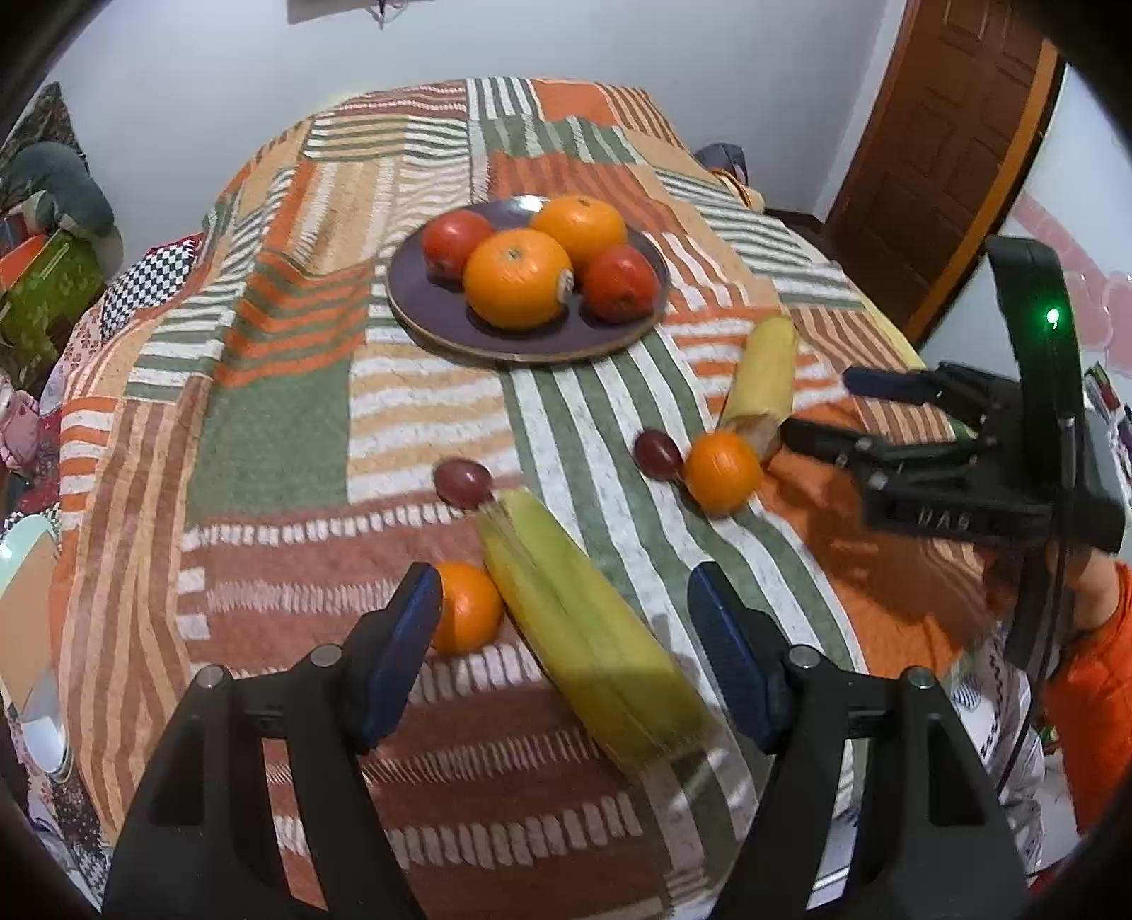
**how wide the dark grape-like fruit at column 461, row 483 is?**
I'd say 2.6 centimetres.

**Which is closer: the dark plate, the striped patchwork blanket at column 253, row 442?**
The striped patchwork blanket is closer.

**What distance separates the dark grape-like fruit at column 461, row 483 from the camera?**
Roughly 18.3 centimetres from the viewpoint.

